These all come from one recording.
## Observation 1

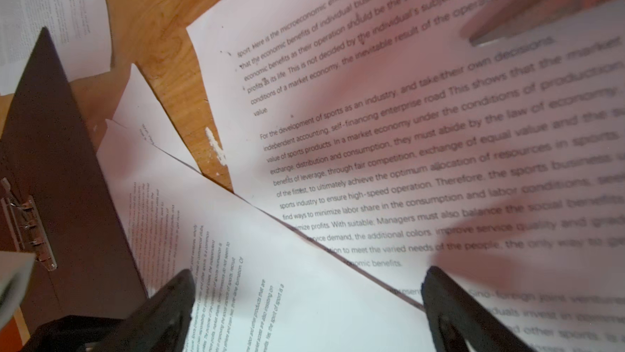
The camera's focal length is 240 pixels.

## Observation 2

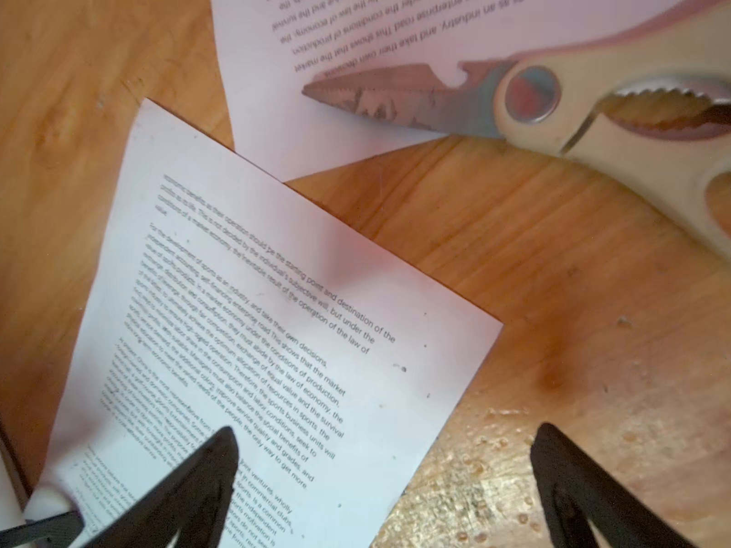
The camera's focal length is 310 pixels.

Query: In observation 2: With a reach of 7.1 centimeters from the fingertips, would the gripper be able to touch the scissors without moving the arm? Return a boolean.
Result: false
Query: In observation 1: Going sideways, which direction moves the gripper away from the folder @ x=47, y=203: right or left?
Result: right
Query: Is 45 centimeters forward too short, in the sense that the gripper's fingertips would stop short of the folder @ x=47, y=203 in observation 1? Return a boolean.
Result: false
